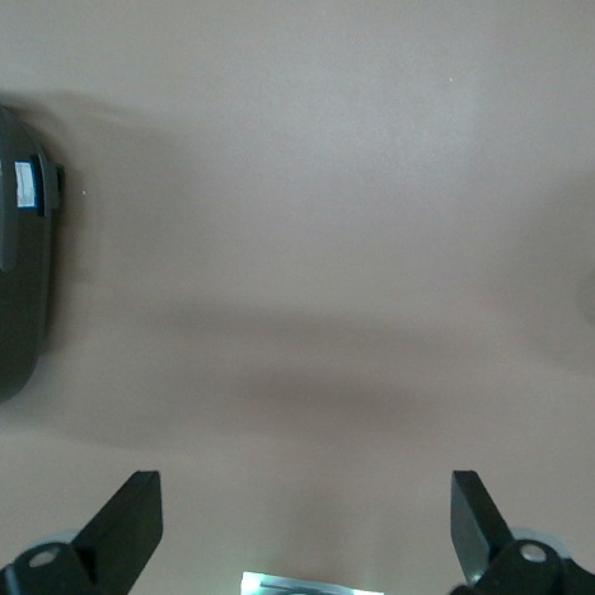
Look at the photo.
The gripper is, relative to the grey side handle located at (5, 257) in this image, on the right.
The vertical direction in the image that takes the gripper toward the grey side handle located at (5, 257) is up.
